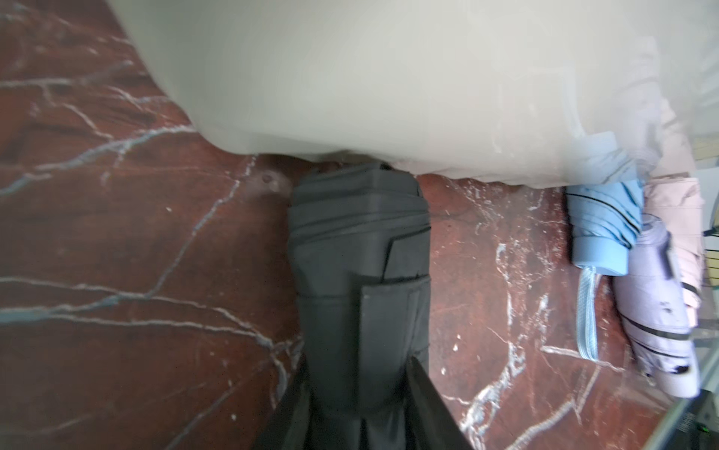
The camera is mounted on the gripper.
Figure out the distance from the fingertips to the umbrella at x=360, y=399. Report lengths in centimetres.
approx 2.4 centimeters
